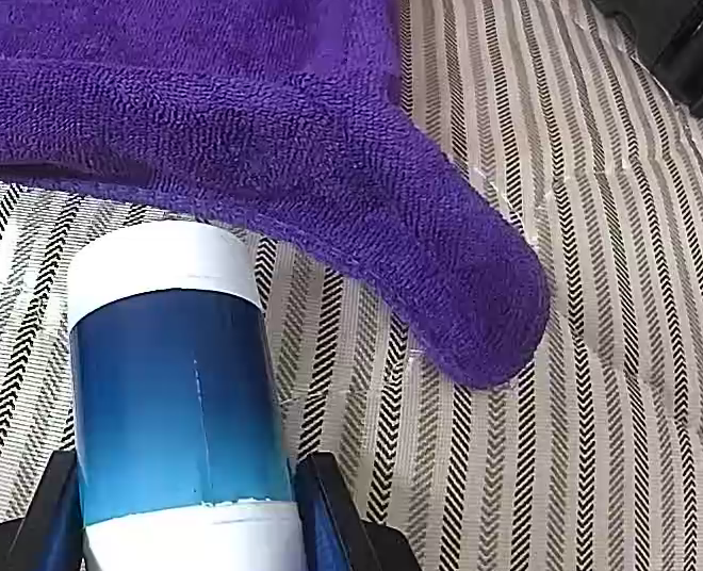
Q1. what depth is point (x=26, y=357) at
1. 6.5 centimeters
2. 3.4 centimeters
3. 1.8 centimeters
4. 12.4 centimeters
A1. 4. 12.4 centimeters

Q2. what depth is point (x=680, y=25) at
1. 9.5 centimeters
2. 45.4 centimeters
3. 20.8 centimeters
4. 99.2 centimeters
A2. 3. 20.8 centimeters

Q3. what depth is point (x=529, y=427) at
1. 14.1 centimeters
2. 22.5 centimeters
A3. 1. 14.1 centimeters

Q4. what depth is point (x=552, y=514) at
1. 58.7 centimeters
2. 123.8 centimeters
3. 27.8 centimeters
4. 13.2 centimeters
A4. 4. 13.2 centimeters

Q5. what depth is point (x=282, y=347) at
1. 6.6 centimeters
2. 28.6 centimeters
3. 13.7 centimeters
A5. 3. 13.7 centimeters

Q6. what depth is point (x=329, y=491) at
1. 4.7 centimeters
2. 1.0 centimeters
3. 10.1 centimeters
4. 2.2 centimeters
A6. 3. 10.1 centimeters

